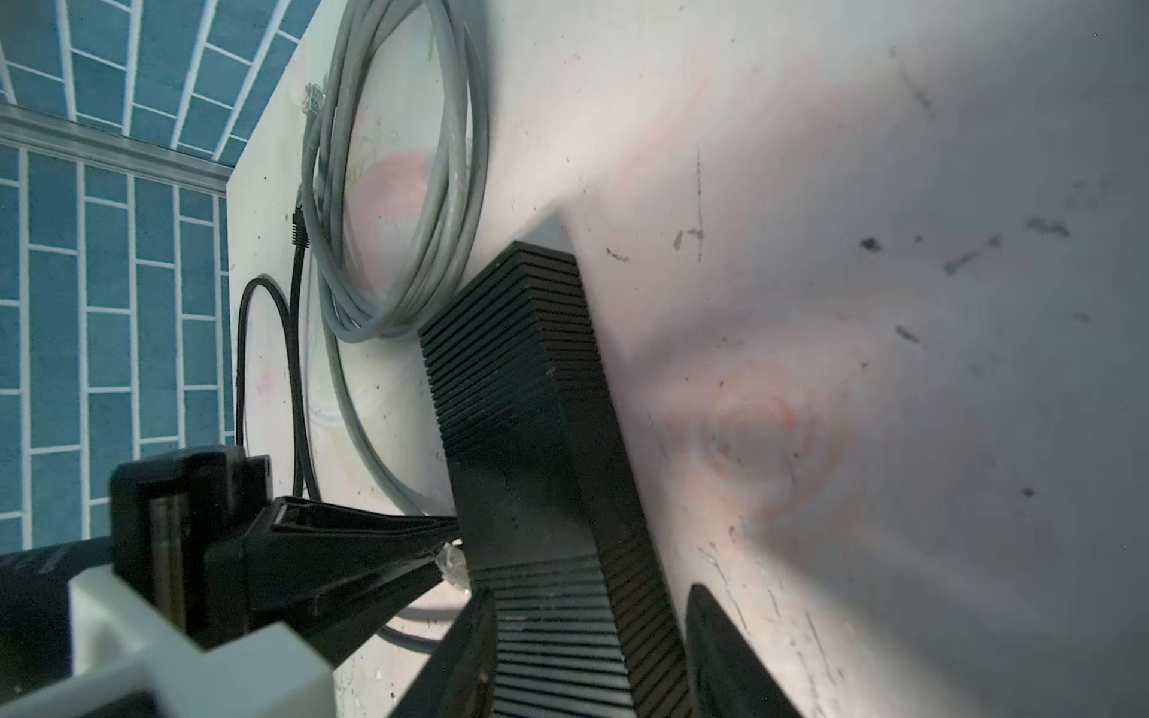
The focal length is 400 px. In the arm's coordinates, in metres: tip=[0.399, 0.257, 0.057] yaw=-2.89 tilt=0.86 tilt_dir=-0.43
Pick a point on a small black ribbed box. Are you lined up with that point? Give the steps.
Small black ribbed box: at (556, 537)
Spot straight below the gripper: (626, 579)
Gap right in the picture ~ -0.020 m
Gap up in the picture ~ 0.008 m
Picture right, in the arm's axes = (cos(yaw), sin(yaw)) = (cos(-2.89), sin(-2.89)) = (-0.969, -0.249)
Picture up, in the arm's axes = (-sin(yaw), cos(yaw)) = (0.249, -0.969)
Move = gap right * picture right + gap up * picture up = -0.020 * (-0.969, -0.249) + 0.008 * (0.249, -0.969) = (0.021, -0.003) m
Target = tip + move = (0.399, 0.257) + (0.021, -0.003) = (0.420, 0.254) m
Length of the move = sqrt(0.021**2 + (-0.003)**2) = 0.021 m
Lined up (within 0.02 m)? 0.021 >= 0.02, so no
